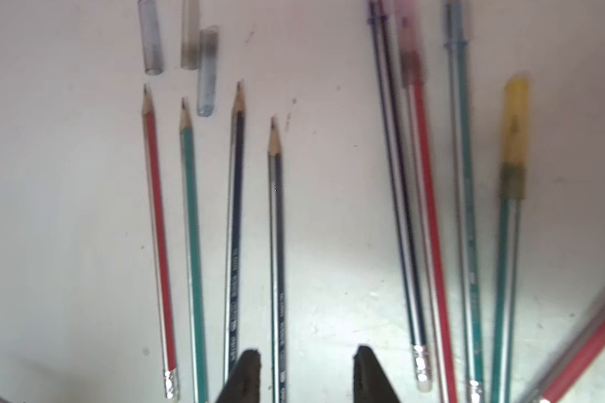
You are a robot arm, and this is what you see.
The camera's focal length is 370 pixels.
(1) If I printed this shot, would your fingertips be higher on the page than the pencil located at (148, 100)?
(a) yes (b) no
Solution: (b)
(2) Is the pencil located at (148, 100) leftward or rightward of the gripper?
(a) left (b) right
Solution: (a)
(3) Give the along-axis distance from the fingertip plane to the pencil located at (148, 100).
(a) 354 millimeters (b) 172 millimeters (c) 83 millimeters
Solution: (b)
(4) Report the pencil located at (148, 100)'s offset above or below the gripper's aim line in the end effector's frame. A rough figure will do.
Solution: 9 millimeters up
